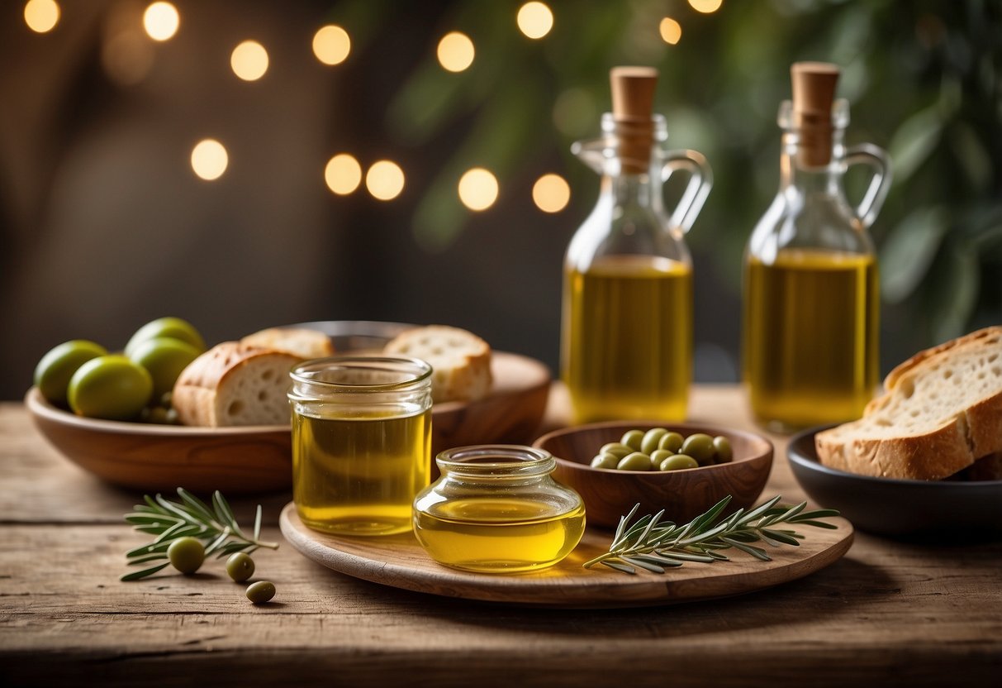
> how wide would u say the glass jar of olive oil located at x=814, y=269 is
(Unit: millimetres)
85
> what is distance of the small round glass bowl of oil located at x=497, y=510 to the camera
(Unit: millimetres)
794
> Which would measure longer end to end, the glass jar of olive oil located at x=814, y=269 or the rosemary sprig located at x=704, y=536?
glass jar of olive oil
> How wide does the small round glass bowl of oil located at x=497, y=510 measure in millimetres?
82
